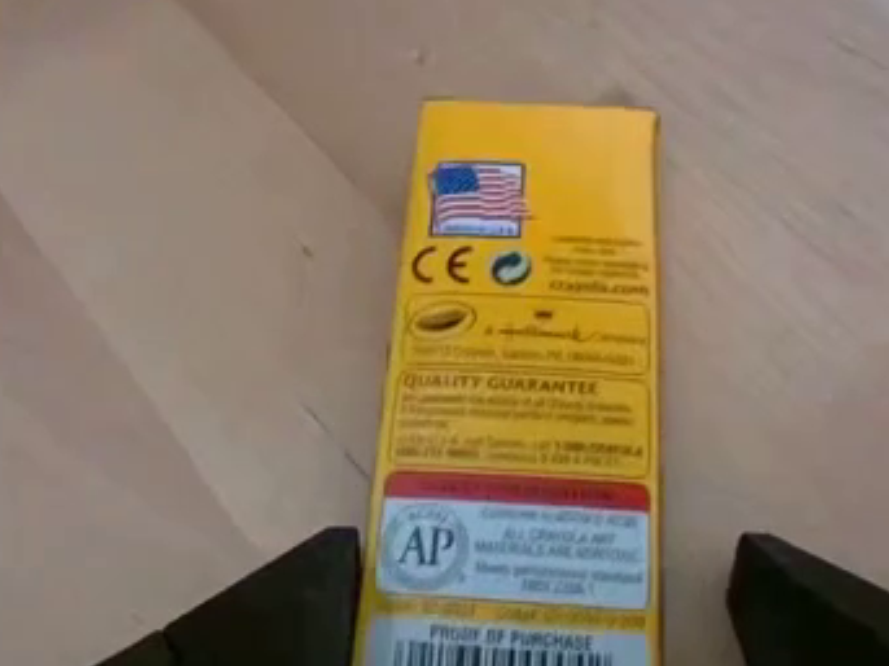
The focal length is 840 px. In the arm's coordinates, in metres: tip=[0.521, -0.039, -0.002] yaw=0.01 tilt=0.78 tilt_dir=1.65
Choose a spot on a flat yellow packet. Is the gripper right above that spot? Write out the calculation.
Flat yellow packet: pixel (522, 413)
Where the gripper would land: (544, 566)
Error right in the picture ≈ -0.002 m
Error up in the picture ≈ 0.020 m
Picture right, in the arm's axes = (cos(yaw), sin(yaw)) = (cos(0.01), sin(0.01)) = (1.000, 0.010)
Picture up, in the arm's axes = (-sin(yaw), cos(yaw)) = (-0.010, 1.000)
Move = error right * picture right + error up * picture up = -0.002 * (1.000, 0.010) + 0.020 * (-0.010, 1.000) = (-0.002, 0.020) m
Goal = tip + move = (0.521, -0.039) + (-0.002, 0.020) = (0.519, -0.019) m
Length of the move = sqrt((-0.002)^2 + 0.020^2) = 0.02010 m
Lined up (within 0.02 m)? 0.02010 >= 0.02, so no
